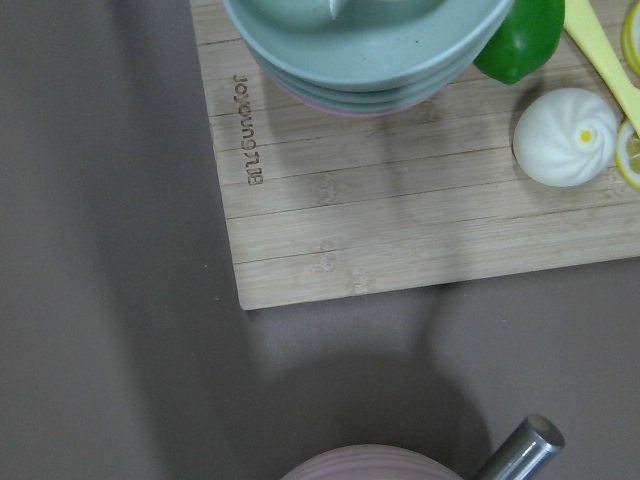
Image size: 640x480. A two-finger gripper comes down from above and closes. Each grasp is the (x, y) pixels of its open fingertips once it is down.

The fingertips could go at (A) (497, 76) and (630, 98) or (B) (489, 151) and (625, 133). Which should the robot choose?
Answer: B

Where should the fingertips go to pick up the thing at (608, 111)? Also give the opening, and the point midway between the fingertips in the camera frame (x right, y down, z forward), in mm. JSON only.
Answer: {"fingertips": [[550, 74], [562, 202]], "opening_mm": 81, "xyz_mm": [150, -63, 294]}

